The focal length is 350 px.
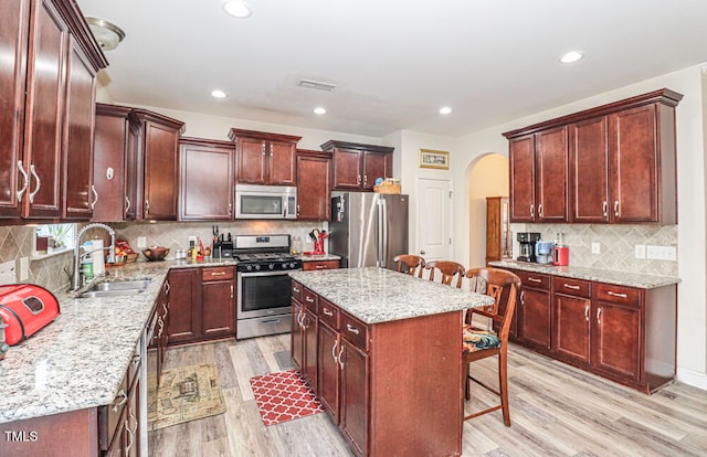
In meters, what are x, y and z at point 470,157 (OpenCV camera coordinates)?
(1.76, -1.08, 5.23)

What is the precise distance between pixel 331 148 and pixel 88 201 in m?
3.32

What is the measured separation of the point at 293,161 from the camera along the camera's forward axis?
4543mm

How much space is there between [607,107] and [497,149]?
5.37 ft

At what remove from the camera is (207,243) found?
4.47m

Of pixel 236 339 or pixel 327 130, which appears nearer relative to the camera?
pixel 236 339

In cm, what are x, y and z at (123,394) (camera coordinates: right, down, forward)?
(-84, 61, 127)

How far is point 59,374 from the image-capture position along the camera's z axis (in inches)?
44.4

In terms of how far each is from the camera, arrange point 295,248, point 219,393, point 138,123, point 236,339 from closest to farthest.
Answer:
point 219,393 < point 138,123 < point 236,339 < point 295,248

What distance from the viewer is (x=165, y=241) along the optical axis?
4.26m

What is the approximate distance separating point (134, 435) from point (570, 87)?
14.1ft

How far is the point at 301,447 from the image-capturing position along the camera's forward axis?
2.15 m

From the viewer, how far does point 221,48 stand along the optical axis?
2.69m

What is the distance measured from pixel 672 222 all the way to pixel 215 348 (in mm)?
4541

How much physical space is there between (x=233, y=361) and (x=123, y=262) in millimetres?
1605

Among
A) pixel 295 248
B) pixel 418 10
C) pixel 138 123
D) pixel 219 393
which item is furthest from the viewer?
pixel 295 248

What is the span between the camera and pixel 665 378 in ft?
9.64

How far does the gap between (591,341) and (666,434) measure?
91 cm

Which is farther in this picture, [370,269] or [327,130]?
[327,130]

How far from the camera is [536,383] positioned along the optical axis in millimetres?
2977

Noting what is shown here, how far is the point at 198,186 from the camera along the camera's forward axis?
13.6 ft

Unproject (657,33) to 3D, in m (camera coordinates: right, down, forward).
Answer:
(2.14, -1.37, 2.44)
